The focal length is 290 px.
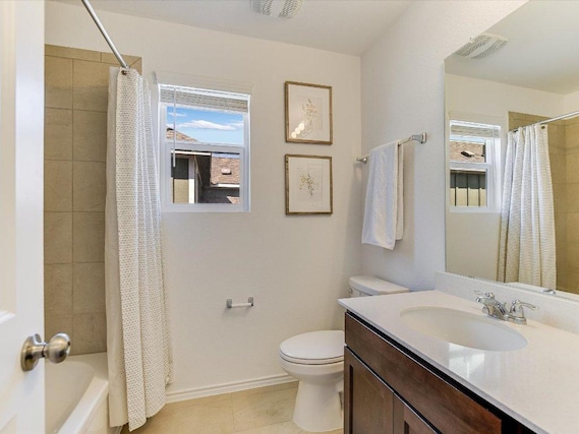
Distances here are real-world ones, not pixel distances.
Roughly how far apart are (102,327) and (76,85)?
57.3 inches

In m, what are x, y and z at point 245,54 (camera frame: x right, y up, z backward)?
(-0.30, 1.12, -2.03)

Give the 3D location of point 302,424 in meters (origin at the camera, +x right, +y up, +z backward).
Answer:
(0.08, -1.16, -1.63)

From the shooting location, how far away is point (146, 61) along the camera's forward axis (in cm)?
188

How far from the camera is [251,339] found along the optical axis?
2046 mm

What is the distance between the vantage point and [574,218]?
1002 mm

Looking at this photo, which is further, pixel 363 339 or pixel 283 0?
pixel 283 0

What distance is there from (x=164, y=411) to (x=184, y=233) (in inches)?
43.1

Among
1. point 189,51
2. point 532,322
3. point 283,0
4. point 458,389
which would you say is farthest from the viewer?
point 189,51

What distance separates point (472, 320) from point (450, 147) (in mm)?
835

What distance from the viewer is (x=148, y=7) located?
177 centimetres

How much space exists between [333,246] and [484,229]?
3.46 feet

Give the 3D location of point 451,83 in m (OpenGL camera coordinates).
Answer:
(0.81, 0.67, -1.45)

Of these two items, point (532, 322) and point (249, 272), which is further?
point (249, 272)

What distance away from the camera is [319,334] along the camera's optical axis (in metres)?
1.82

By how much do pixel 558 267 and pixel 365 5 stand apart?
1.68m

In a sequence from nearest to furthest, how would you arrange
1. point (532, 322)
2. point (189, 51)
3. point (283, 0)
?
1. point (532, 322)
2. point (283, 0)
3. point (189, 51)

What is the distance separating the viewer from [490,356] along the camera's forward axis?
0.80 meters

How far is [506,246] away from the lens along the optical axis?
4.03ft

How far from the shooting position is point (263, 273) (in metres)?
2.07

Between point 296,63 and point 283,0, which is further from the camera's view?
point 296,63

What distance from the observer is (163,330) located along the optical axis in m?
1.77

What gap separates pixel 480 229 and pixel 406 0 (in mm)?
1369
